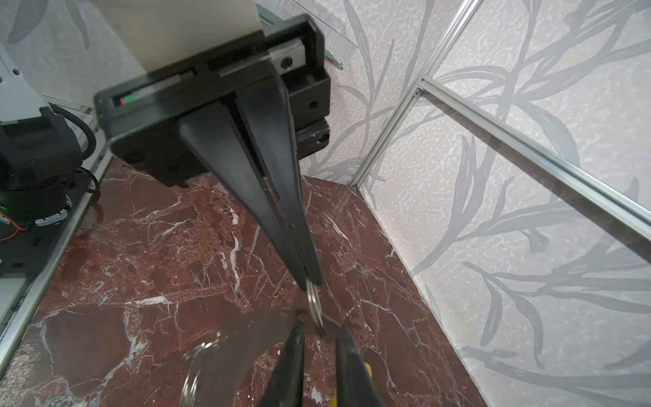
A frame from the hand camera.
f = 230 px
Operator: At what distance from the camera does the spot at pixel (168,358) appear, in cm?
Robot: About 29.2 centimetres.
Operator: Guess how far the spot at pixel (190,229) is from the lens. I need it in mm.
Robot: I'd estimate 434 millimetres.
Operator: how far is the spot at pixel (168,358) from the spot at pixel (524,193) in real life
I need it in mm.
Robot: About 692 millimetres.
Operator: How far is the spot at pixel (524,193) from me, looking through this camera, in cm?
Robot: I'd estimate 48.6 centimetres.
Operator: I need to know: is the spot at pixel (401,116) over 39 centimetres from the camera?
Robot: Yes
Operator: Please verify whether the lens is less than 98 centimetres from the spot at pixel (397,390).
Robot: Yes
